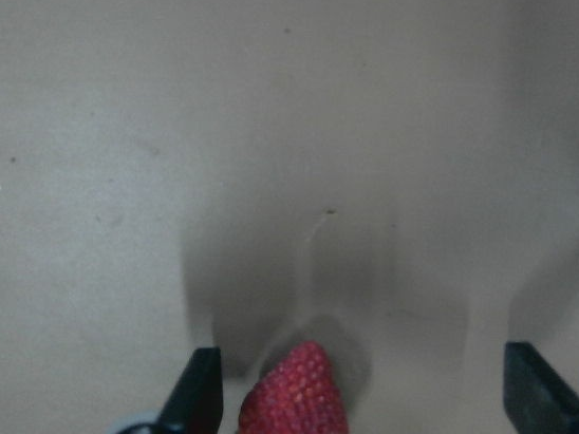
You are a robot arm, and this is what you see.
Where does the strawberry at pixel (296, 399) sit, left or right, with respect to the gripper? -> Left, as far as I can tell.
